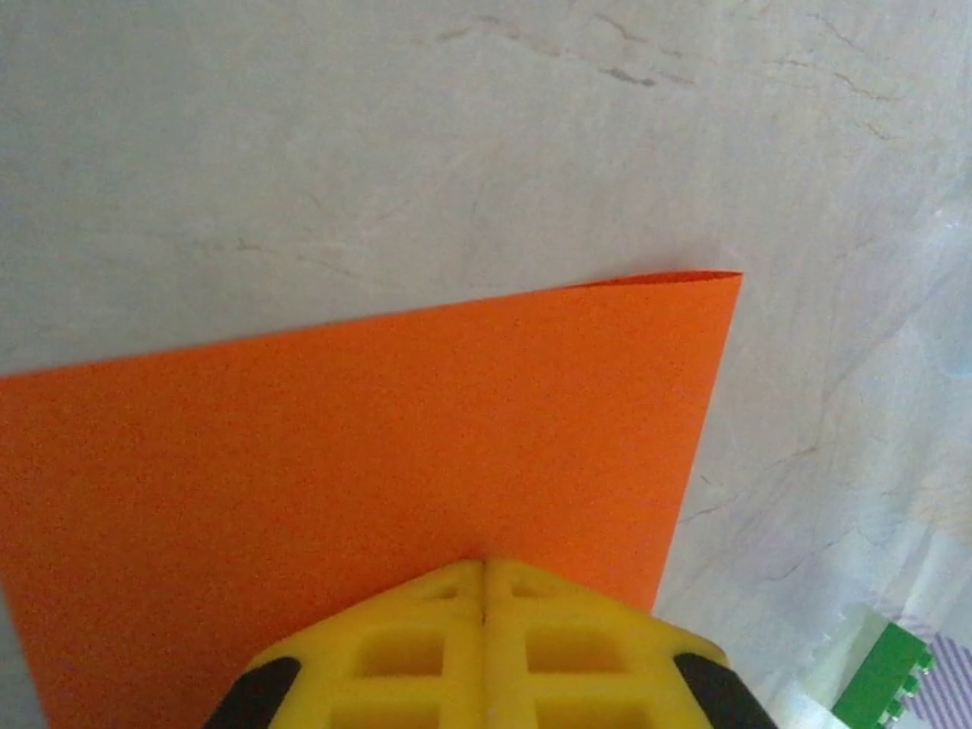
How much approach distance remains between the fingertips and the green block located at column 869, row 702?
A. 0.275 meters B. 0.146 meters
B
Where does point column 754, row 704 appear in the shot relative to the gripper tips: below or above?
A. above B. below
B
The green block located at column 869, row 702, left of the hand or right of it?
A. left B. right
B
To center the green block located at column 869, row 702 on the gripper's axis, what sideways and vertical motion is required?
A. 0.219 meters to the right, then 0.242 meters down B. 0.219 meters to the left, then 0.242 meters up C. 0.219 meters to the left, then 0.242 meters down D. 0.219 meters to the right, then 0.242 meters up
A
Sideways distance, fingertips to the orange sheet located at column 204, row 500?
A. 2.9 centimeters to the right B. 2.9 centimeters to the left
B
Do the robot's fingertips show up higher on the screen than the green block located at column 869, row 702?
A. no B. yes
B
